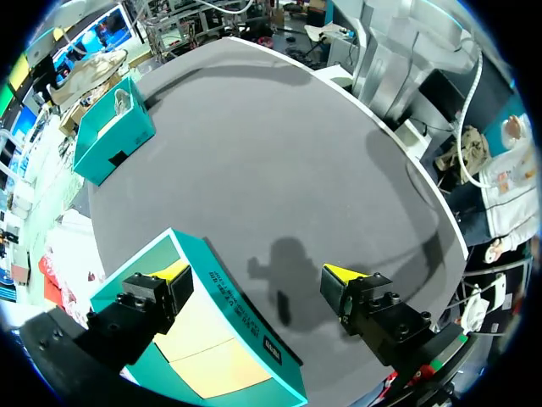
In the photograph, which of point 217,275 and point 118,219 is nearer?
point 217,275

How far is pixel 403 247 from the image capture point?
33.9 centimetres

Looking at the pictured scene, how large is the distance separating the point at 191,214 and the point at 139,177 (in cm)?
23.2

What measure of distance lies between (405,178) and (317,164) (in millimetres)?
281

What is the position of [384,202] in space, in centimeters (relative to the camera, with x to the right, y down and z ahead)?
(30.4, 0.1, 37.9)

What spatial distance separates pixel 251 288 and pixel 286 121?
17.07 inches

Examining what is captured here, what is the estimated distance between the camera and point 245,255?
1.185ft

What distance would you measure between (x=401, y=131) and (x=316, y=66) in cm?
155.3

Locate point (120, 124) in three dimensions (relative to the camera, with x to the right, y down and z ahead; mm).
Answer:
(-417, -226, 360)

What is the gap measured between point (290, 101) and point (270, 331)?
2.044 feet

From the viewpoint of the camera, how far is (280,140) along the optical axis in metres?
0.447

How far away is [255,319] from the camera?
0.294 meters

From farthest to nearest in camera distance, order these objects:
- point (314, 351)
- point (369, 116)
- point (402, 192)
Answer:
point (369, 116) → point (402, 192) → point (314, 351)

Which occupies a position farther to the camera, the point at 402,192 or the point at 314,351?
the point at 402,192

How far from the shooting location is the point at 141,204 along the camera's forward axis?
1.349 ft

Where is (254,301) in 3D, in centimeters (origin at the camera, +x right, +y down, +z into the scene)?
(-1.9, 20.5, 32.9)

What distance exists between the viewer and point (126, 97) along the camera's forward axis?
44.0cm

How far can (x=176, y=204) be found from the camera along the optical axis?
405 millimetres

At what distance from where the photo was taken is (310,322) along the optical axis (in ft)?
1.003

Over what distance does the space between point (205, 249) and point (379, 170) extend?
0.472m

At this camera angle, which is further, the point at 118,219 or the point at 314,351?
the point at 118,219

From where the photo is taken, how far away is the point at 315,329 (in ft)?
0.982

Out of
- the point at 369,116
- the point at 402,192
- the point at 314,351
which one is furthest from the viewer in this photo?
the point at 369,116
